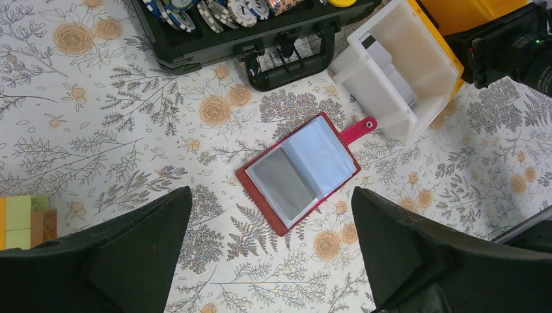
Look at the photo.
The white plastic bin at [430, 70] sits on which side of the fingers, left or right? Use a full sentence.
To center on the white plastic bin at [430, 70], the arm must translate right.
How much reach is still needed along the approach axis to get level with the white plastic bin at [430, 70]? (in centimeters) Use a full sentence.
Along the tool axis, the white plastic bin at [430, 70] sits beyond the tool tip by 29.1 cm.
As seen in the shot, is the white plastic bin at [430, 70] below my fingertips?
No.
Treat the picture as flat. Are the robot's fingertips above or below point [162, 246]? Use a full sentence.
In the picture, the robot's fingertips are above point [162, 246].
